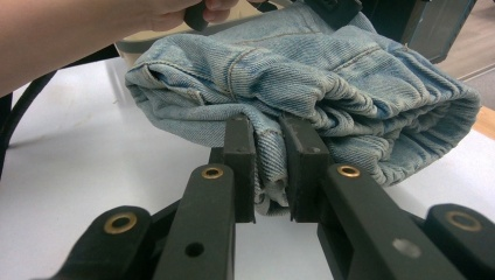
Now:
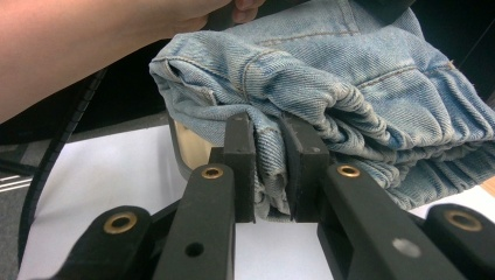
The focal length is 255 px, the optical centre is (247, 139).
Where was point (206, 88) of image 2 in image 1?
moved
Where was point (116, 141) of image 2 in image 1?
[71, 72]
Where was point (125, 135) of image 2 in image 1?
[78, 68]
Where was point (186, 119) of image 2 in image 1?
moved
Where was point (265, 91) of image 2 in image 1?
moved
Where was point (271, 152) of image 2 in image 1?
moved
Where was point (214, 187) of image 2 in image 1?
on the gripper
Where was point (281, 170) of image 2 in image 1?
moved
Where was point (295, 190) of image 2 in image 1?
on the gripper
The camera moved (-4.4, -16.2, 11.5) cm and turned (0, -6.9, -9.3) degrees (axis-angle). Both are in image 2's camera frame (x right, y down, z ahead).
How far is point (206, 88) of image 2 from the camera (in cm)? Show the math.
In image 1: it moved, so can't triangulate
Estimated depth ≈ 10.9 cm
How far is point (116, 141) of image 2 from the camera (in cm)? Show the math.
In image 1: (71, 72)
Lens distortion: small
Without the rotation = (71, 72) rotated by (0, 6.9, 9.3) degrees = (125, 53)
Disparity in y = 53 - 141 = -88 px
Pixels from centre = 53 - 139 = -86 px
Depth = (focal length · move down - pixels from centre · move ahead) / disparity = (255 · (-16.2) - (-86) · 11.5) / (-88) = (-4131 - (-989)) / (-88) = -3142 / (-88) = 35.7 cm
